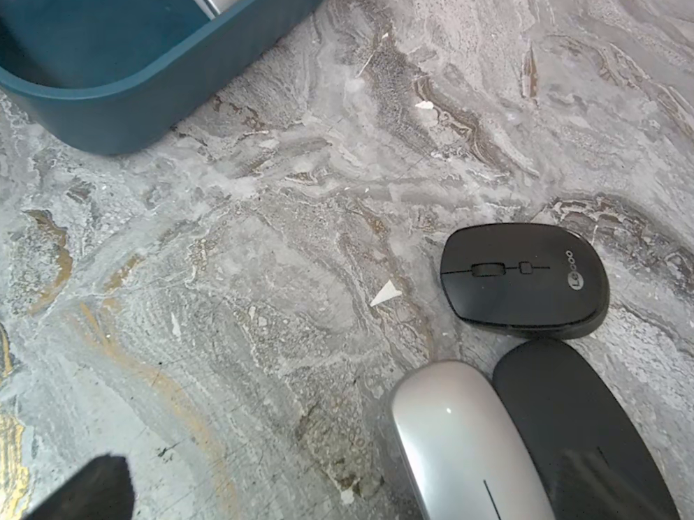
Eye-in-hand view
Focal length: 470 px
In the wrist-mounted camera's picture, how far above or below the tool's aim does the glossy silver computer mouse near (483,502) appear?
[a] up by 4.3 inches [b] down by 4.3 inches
b
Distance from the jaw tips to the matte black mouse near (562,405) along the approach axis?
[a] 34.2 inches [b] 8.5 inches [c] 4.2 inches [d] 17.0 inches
c
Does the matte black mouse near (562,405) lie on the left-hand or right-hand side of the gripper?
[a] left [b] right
b
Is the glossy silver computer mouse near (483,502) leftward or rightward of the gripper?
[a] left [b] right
b
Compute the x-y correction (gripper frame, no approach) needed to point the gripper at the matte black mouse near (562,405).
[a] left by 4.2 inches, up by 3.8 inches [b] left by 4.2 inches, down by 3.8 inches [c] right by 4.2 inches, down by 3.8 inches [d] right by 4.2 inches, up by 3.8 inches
c
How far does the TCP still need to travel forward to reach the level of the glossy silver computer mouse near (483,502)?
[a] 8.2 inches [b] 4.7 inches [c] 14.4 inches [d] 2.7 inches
d
